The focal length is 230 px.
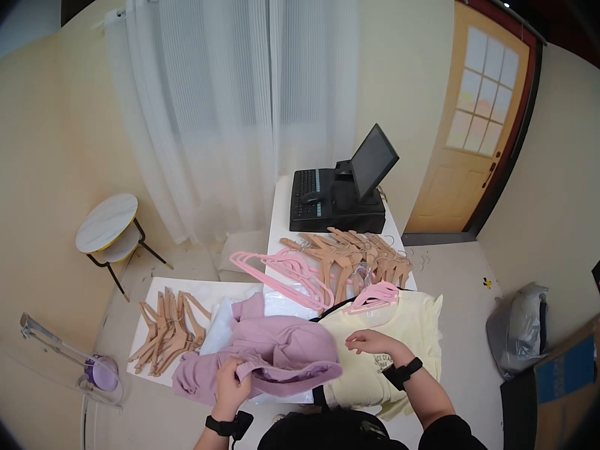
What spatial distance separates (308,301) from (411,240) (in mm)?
1489

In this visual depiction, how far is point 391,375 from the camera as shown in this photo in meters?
0.40

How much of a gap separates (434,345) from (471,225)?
1722mm

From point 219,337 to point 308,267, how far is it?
1.358 feet

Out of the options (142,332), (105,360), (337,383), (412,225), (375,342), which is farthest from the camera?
(412,225)

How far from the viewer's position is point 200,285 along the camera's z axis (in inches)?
36.12

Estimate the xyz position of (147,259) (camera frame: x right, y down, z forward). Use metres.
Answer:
(-1.294, 0.302, 1.636)

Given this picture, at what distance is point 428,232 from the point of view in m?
1.82

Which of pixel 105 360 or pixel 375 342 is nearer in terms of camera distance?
pixel 375 342

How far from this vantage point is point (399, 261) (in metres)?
0.83

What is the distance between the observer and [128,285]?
143.5 centimetres

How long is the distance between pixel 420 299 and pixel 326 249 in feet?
1.31

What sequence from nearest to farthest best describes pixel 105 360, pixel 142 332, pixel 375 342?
pixel 375 342 < pixel 142 332 < pixel 105 360

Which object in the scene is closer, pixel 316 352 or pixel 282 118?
pixel 316 352

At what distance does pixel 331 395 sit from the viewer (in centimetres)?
52.7

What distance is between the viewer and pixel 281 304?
29.63 inches

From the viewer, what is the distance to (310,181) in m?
1.11

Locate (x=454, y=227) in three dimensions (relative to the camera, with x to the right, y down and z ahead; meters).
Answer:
(1.423, 0.026, 1.777)

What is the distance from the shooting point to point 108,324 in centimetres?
123.7

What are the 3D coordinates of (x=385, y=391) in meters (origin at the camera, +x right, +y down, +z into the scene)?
(0.263, 0.500, 0.526)

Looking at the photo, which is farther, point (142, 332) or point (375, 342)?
point (142, 332)

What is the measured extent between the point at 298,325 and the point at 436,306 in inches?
19.19

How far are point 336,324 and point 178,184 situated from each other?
1160 mm
